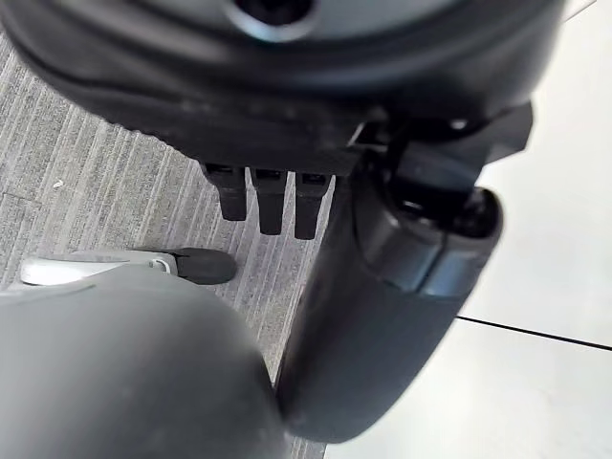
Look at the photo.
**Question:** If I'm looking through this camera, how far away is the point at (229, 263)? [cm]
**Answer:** It's about 57.6cm away.

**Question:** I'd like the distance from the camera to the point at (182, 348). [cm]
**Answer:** Maybe 8.7cm.

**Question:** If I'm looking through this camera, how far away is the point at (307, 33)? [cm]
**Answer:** Depth: 4.2cm.

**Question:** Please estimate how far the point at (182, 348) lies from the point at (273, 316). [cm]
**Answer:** My estimate is 53.0cm.

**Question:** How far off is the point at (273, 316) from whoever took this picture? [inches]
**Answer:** That's 23.6in.

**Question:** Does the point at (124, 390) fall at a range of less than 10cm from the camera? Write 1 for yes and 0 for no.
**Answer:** 1

